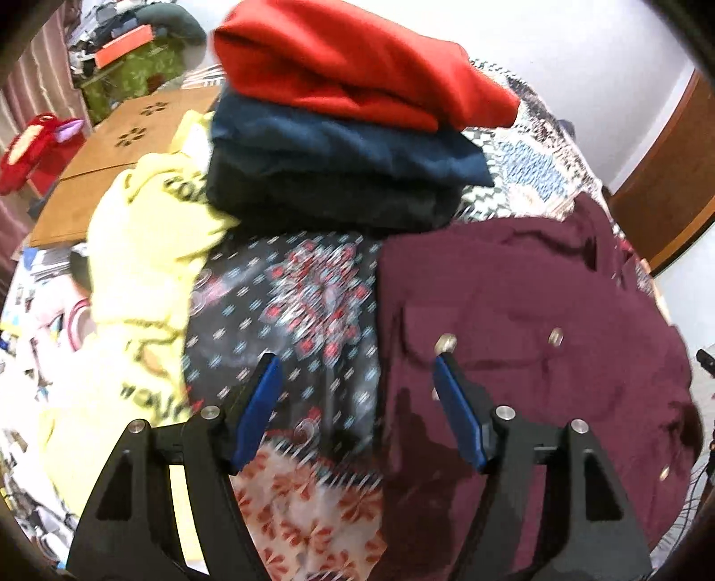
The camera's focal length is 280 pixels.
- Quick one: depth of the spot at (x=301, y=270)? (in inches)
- About 8.4 in.
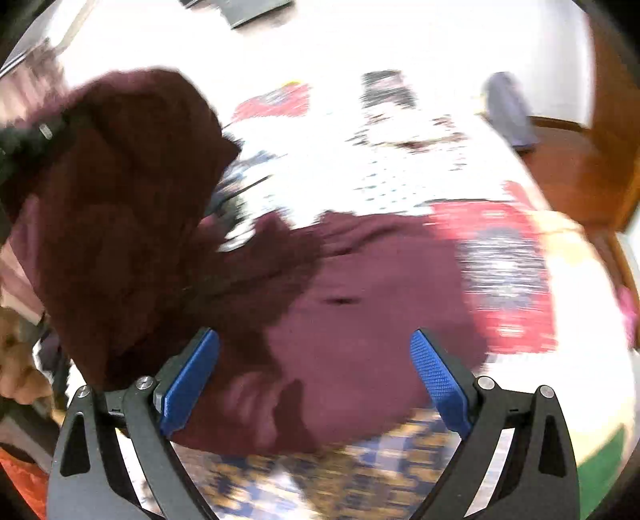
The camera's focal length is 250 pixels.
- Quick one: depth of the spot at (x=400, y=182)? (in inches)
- About 12.9 in.
